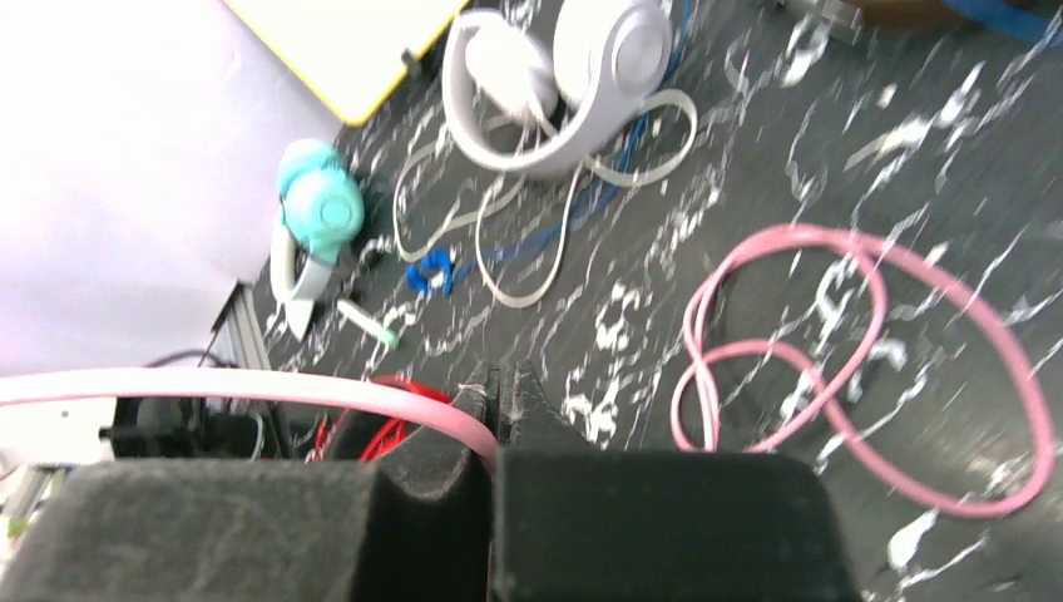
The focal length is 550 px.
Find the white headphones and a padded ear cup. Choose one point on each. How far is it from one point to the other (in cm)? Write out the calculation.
White headphones: at (607, 65), depth ≈ 33.8 cm
Padded ear cup: at (507, 57), depth ≈ 39.8 cm
Difference across the image ≈ 7.3 cm
Depth difference = 39.8 − 33.8 = 6.0 cm
Total distance = √(difference across the image² + depth difference²) = √(7.3² + 6.0²) = 9.4 cm
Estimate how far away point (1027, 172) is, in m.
0.227
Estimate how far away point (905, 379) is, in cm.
23.3
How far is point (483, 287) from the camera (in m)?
0.442
